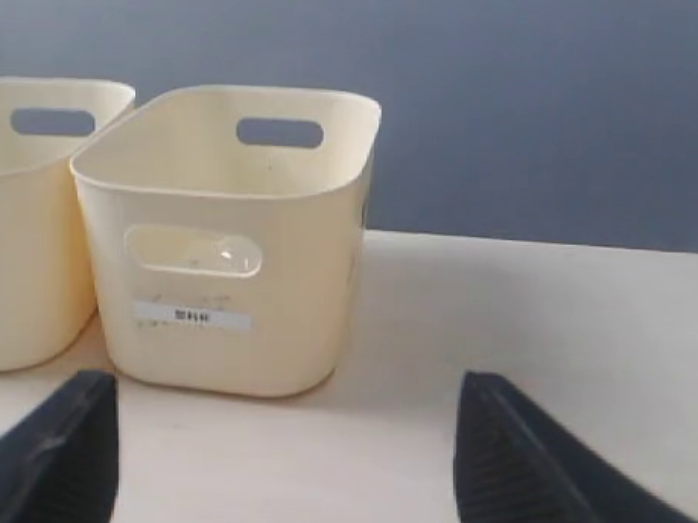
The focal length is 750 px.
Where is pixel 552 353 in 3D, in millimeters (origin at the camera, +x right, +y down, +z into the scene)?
(139, 63, 533)

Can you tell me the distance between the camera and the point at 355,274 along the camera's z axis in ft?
1.809

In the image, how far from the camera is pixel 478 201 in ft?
3.280

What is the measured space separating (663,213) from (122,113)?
716 millimetres

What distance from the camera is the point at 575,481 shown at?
3.47 inches

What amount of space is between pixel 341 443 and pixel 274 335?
0.238 feet

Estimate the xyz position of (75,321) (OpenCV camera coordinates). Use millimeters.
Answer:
(-187, 41, 504)

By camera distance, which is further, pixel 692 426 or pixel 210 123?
pixel 210 123

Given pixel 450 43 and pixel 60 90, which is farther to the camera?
pixel 450 43

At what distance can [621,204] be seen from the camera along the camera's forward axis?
0.984 meters

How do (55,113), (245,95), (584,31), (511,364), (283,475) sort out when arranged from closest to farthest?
(283,475), (511,364), (245,95), (55,113), (584,31)

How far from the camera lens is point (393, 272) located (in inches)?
24.84

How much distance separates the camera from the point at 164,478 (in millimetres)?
406

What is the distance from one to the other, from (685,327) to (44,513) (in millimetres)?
557

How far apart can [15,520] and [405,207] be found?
94.9 centimetres

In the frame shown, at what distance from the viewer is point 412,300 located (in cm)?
59.3

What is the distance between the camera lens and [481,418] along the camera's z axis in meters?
0.109

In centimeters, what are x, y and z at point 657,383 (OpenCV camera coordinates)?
(19.7, 7.8, 50.6)

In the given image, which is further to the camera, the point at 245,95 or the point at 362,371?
the point at 245,95

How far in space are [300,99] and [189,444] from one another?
30.4cm

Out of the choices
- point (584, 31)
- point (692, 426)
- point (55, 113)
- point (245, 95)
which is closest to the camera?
point (692, 426)

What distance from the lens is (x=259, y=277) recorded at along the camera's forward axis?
419 mm

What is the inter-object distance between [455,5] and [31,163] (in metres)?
0.528
